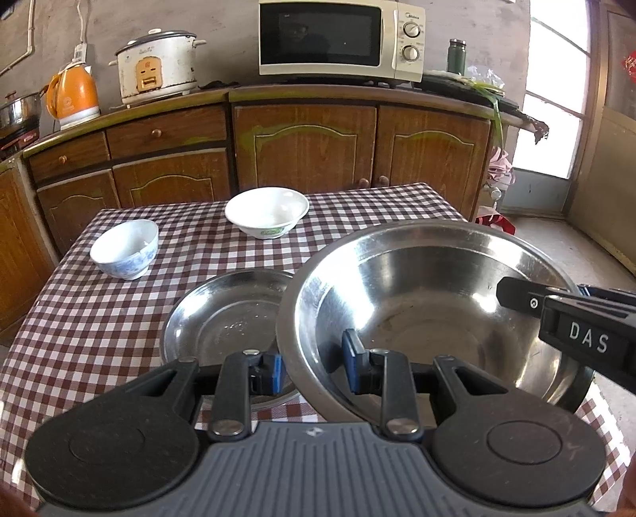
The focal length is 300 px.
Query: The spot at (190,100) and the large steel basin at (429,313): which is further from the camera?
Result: the spot at (190,100)
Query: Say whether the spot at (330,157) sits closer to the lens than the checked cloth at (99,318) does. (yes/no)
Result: no
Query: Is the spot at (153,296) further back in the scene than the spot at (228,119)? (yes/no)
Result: no
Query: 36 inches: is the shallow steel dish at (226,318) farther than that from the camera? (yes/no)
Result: no
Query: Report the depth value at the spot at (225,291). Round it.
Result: around 16 inches
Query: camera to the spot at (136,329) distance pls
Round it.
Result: around 14 inches
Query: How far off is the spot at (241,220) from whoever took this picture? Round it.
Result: around 21 inches
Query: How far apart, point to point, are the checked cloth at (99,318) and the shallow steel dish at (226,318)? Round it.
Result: around 8 inches
